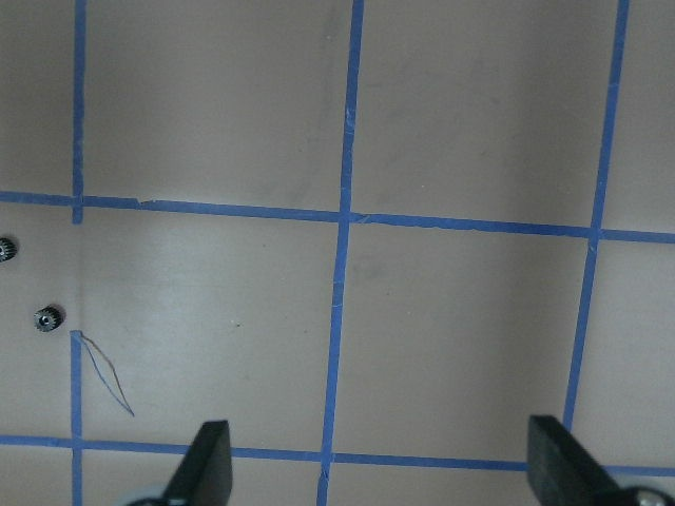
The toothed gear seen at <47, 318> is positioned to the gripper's left.
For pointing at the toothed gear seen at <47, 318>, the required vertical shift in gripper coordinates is down.
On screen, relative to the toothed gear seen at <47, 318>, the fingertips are lower.
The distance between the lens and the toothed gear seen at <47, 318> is 461 millimetres.
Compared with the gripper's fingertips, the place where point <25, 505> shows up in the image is lower.
